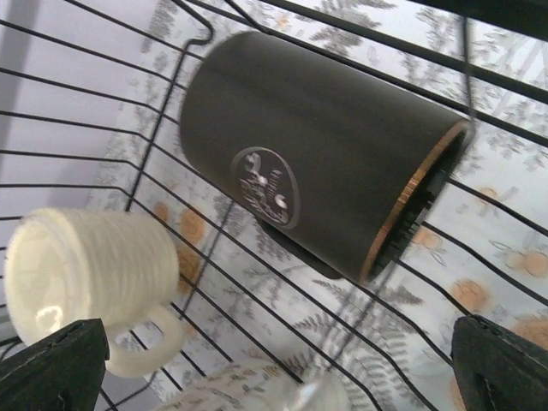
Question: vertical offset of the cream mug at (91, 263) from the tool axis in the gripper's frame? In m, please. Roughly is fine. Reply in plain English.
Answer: For the arm to point straight at the cream mug at (91, 263), its up/down shift in the gripper frame is 0.06 metres down.

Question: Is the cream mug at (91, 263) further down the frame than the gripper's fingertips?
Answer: No.

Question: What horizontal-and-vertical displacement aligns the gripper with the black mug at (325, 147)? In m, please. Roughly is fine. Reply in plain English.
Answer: Lining up the fingers on the black mug at (325, 147) means moving them 0.02 metres to the right and 0.03 metres up.

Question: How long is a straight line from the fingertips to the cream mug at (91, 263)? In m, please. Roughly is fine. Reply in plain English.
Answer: The gap between the jaw tips and the cream mug at (91, 263) is about 0.17 metres.

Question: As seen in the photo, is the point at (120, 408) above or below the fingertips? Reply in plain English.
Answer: In the photo, the point at (120, 408) is below the fingertips.

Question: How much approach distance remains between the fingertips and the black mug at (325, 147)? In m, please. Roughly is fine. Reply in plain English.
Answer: Depth-wise, along the approach, the black mug at (325, 147) lies in front of the fingers by 0.06 metres.

